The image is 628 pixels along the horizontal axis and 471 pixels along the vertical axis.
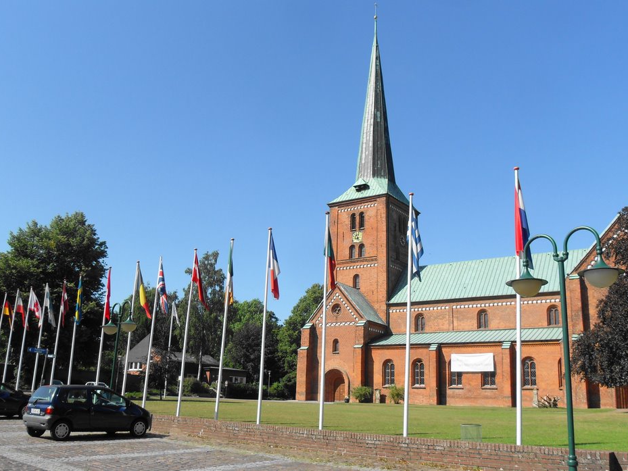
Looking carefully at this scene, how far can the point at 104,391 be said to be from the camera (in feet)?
60.2

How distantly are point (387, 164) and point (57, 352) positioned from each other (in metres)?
35.7

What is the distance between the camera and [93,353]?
5306cm

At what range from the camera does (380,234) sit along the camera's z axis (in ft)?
181

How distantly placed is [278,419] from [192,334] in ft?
144

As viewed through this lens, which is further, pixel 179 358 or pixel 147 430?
pixel 179 358

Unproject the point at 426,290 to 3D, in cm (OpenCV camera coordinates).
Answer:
(1100, 533, 5436)

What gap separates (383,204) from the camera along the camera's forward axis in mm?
55462

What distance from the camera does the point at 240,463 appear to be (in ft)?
43.2

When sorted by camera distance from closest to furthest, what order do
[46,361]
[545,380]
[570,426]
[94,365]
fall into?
[570,426] < [545,380] < [46,361] < [94,365]

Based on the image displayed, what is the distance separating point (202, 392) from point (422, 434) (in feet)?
144

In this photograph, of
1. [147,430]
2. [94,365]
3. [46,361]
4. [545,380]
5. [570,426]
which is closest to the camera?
[570,426]

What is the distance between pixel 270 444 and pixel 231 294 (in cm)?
894

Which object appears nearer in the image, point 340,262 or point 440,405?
point 440,405

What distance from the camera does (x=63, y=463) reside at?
12.6m

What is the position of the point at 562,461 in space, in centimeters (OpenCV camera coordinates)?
(500, 453, 1119)

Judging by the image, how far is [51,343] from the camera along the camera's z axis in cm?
4874

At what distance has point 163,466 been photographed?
12.5m

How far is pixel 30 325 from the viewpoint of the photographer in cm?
4832

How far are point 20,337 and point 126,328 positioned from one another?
31.5m

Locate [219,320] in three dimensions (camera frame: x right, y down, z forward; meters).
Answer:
(-11.56, 10.41, 68.56)

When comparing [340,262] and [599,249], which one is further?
[340,262]

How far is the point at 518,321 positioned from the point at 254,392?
1997 inches
